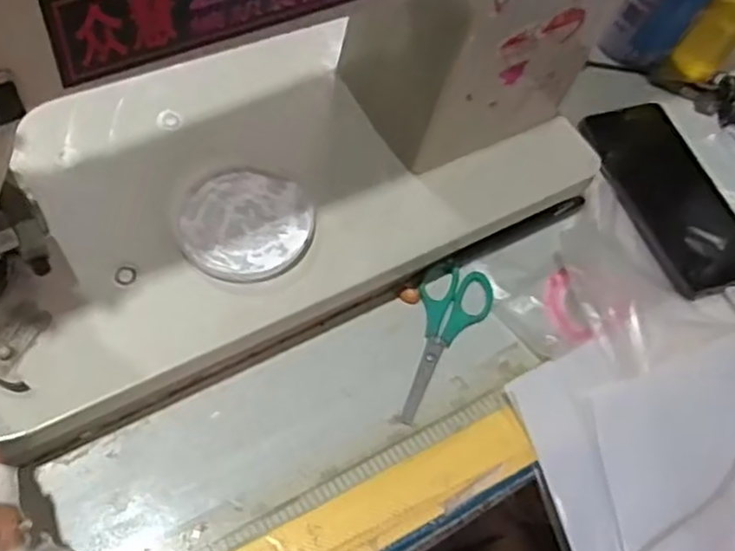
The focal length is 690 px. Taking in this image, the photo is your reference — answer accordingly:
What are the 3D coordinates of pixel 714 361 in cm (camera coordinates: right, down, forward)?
(24.1, 6.2, 52.3)

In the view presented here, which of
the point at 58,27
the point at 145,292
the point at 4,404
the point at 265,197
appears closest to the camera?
the point at 58,27

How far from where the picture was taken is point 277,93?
0.504 m

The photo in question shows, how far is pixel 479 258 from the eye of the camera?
20.76 inches

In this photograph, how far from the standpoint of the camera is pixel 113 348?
389mm

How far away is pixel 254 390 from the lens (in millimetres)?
450

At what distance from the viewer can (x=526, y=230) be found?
543 mm

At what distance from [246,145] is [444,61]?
0.473 ft

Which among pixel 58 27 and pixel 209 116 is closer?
pixel 58 27

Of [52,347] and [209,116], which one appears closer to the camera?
[52,347]

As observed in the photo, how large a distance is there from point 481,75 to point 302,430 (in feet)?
0.802

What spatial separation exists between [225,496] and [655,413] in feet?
0.956

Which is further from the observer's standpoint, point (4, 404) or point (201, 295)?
point (201, 295)

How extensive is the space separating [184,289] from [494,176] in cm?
23.1

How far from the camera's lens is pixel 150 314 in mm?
404

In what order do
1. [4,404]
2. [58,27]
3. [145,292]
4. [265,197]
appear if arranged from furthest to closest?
[265,197] > [145,292] > [4,404] > [58,27]

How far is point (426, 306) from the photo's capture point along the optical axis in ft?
1.649

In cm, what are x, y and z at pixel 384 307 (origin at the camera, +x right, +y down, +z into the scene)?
(1.0, 2.3, 49.6)

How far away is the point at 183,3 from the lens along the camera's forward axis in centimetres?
26.4

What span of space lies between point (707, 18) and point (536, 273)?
0.300 meters

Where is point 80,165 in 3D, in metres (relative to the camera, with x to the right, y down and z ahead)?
(-0.193, -0.075, 0.446)

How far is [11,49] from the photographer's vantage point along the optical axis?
0.236 m

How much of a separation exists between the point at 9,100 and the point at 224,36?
9.1 cm
